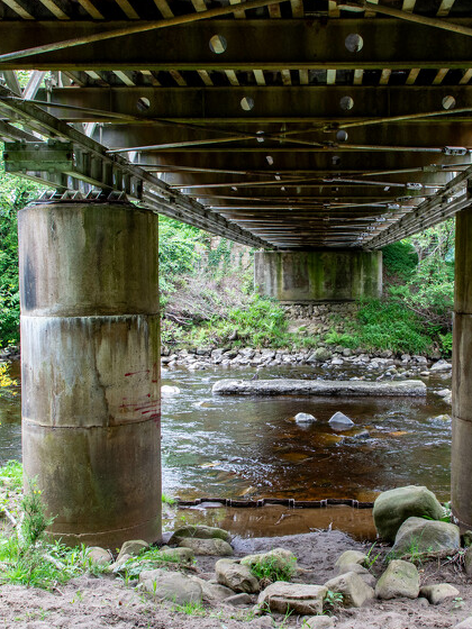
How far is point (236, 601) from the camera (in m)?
6.02
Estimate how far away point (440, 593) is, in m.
6.21
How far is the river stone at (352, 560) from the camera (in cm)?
743.8
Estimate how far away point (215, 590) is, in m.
6.10
